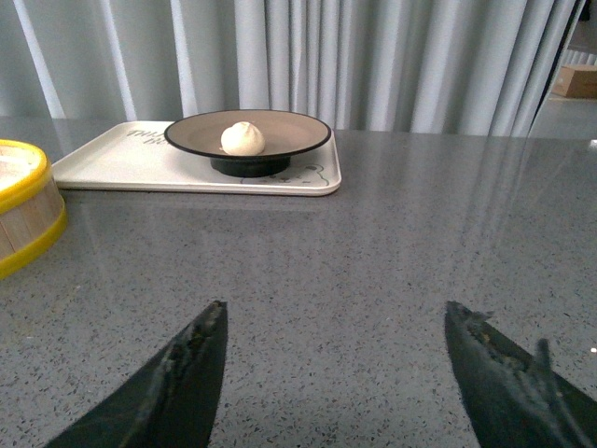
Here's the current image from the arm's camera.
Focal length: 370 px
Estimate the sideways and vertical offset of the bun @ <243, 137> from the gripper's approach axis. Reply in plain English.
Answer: The gripper should go 8.0 centimeters left and 6.9 centimeters down.
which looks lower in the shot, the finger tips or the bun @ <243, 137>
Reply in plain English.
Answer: In the shot, the finger tips appear lower than the bun @ <243, 137>.
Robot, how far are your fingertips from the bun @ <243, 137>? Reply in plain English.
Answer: Around 41.3 centimeters, I'd say.
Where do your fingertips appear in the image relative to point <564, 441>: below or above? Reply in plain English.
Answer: The fingertips appear above point <564, 441> in the image.
